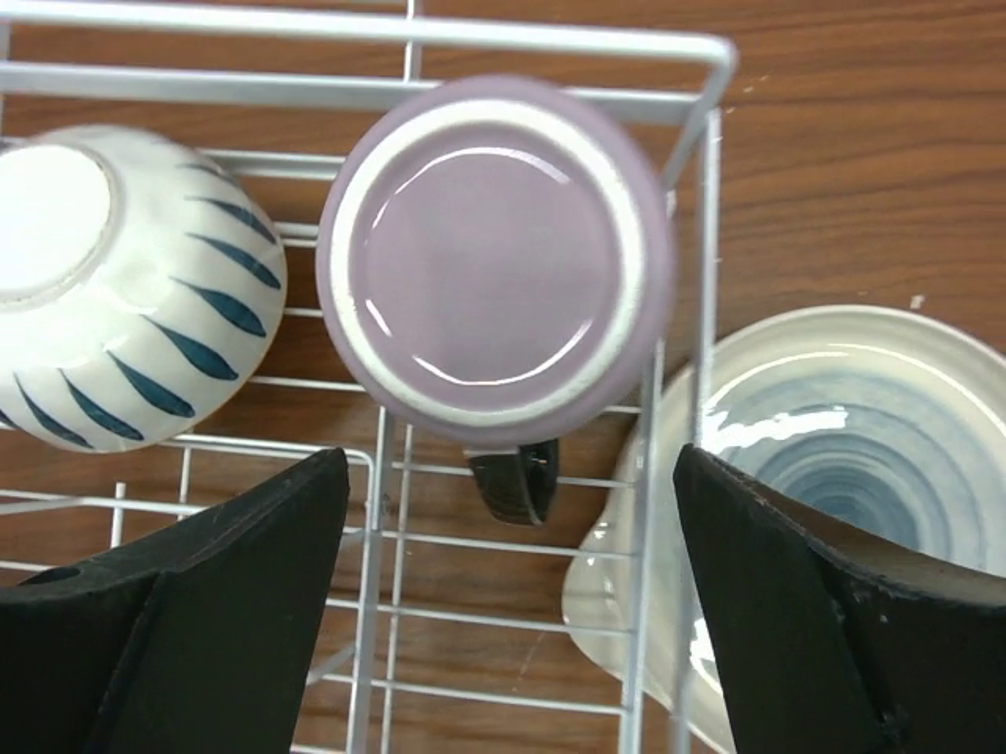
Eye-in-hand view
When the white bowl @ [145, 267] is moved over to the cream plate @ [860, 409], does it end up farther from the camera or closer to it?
Farther.
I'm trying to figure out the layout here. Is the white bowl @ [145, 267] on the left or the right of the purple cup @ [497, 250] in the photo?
Left.
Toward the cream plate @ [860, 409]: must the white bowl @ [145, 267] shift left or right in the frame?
Right.
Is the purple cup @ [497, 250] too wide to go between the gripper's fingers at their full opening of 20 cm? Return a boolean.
False
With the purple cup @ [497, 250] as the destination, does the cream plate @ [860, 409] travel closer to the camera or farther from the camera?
Closer.
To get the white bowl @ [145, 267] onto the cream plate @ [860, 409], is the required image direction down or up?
Down.
